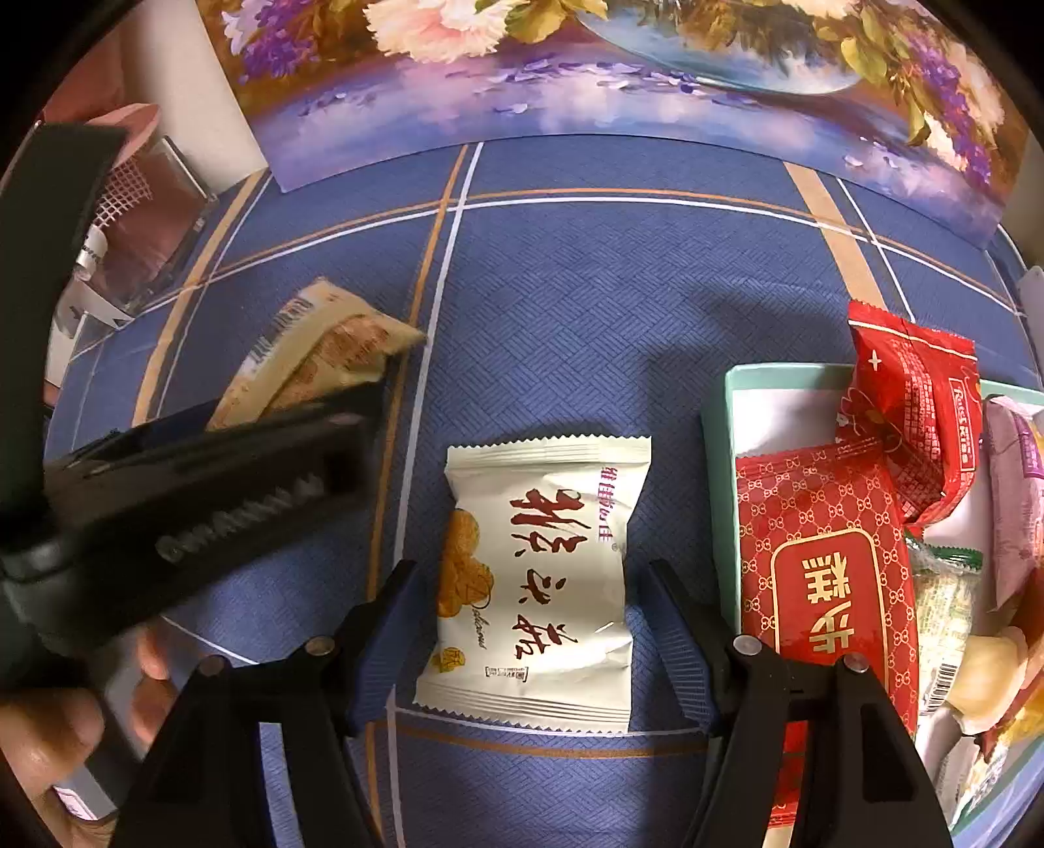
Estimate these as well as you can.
The white snack packet at (534, 637) measures 2.0 in across.
